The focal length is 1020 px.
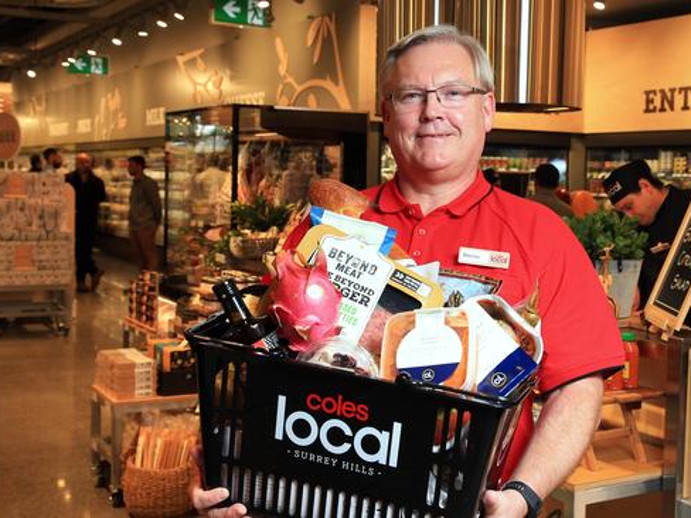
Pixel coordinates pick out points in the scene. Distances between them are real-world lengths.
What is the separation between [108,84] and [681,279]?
17.2m

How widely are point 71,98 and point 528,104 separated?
762 inches

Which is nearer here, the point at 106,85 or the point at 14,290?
the point at 14,290

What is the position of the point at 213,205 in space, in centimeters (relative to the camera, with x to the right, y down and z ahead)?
(-114, -46, 879)

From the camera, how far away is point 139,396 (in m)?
5.15

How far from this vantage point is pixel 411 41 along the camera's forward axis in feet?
5.60

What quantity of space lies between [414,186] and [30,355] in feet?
26.0

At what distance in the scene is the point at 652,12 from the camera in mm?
11200

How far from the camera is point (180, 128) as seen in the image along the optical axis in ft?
31.6

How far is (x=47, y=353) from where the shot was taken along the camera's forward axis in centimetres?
927

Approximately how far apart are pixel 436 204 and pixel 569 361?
373mm

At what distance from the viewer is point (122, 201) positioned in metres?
19.3

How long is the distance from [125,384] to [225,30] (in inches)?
379

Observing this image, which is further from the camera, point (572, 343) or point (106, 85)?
point (106, 85)

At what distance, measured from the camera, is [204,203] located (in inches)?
353

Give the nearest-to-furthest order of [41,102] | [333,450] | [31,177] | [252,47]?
1. [333,450]
2. [31,177]
3. [252,47]
4. [41,102]

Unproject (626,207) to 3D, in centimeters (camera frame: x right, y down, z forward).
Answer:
(141, -26, 511)

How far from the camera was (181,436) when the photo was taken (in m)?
4.79

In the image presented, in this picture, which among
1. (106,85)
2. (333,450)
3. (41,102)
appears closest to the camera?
(333,450)

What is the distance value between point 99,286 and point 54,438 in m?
8.43

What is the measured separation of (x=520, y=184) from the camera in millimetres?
9593

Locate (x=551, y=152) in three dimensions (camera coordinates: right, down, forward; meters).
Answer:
(2.41, -1.25, 11.90)

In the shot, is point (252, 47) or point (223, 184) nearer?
point (223, 184)
